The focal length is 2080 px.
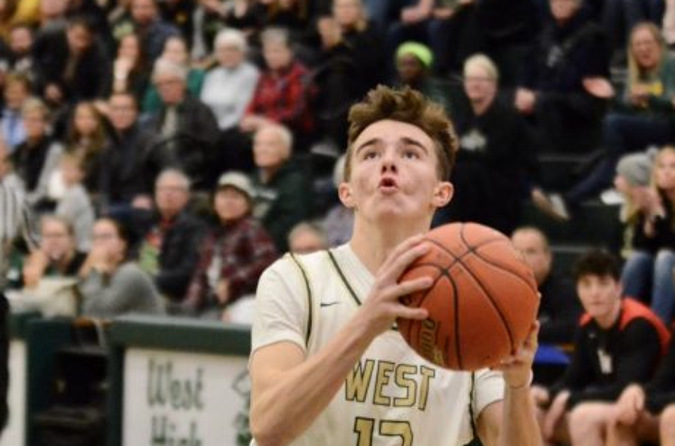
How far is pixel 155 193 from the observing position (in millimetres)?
15387

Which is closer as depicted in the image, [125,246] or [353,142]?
[353,142]

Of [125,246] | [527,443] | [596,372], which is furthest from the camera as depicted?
[125,246]

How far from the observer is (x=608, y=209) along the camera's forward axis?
13895mm

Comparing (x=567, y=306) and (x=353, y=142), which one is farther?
(x=567, y=306)

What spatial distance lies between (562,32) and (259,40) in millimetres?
3272

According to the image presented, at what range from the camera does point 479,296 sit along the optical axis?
3.92m

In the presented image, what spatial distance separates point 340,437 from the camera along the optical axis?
14.1 ft

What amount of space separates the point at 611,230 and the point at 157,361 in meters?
3.28

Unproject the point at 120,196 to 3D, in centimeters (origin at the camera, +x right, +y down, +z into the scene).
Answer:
(-168, -20, 1619)

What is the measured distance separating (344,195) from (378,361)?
0.38 m

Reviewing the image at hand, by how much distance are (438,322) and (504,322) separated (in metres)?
0.15

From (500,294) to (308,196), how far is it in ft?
33.8

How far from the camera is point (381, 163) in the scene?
430 centimetres

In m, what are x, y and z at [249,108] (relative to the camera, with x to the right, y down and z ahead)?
(-0.68, -0.89, 16.29)

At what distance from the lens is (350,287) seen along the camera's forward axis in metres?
4.38

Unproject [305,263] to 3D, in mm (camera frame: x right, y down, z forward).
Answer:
(-68, 87, 4417)

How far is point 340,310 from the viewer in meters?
4.35

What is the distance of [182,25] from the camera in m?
18.5

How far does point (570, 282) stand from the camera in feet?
41.4

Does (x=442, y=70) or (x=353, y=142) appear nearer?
(x=353, y=142)

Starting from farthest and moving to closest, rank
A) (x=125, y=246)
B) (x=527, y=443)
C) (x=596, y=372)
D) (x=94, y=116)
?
(x=94, y=116) > (x=125, y=246) > (x=596, y=372) > (x=527, y=443)

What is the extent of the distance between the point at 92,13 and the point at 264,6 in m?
2.43
